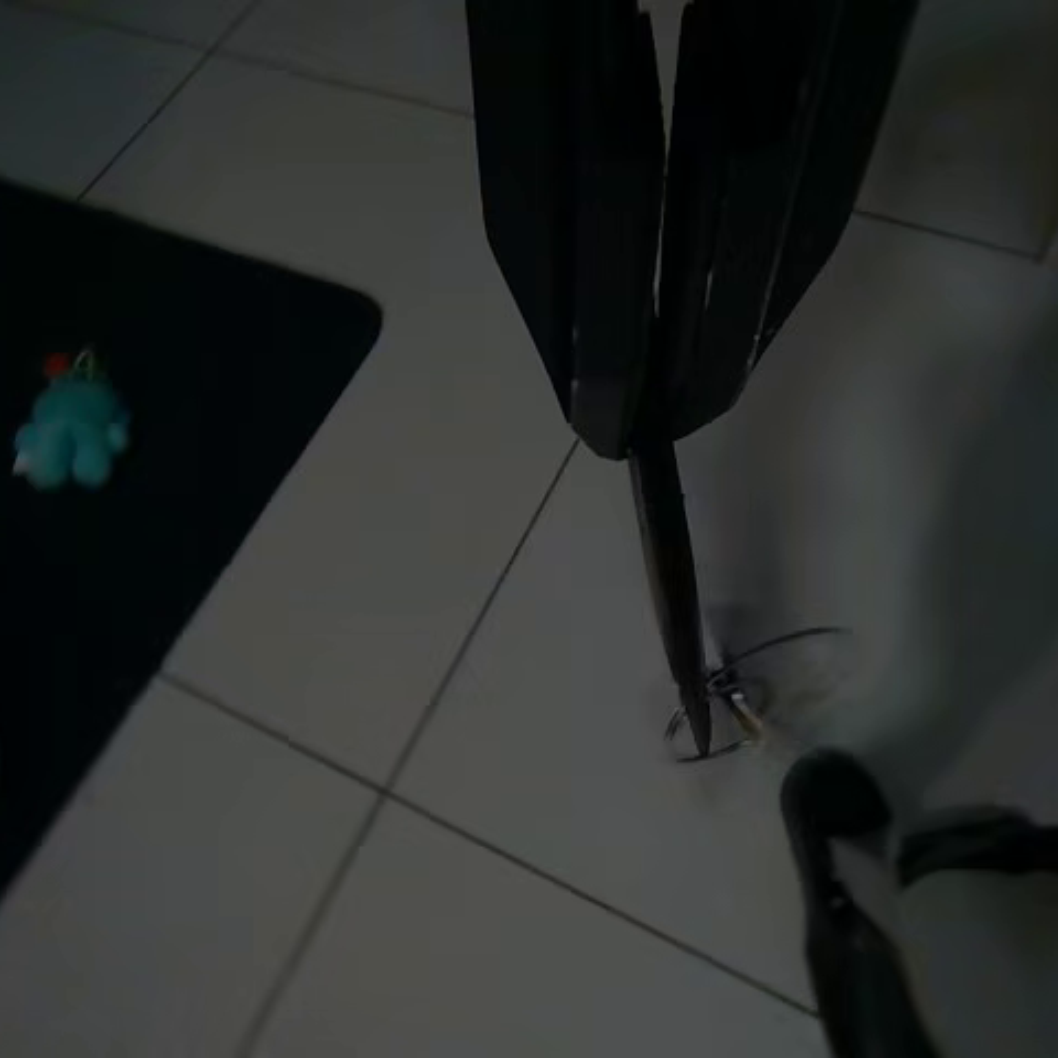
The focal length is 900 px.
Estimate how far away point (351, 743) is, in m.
0.66
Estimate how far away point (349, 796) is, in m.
0.65
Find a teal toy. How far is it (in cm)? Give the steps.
Pixel: (71, 430)
Edges: (42, 490), (106, 380)
Apparent size = sqrt((106 - 42)^2 + (490 - 380)^2) = 127 px
Real size: about 11.3 cm
Depth = focal length * real size / apparent size = 900 * 11.3 / 127 = 80.1 cm
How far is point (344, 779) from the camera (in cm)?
65.4
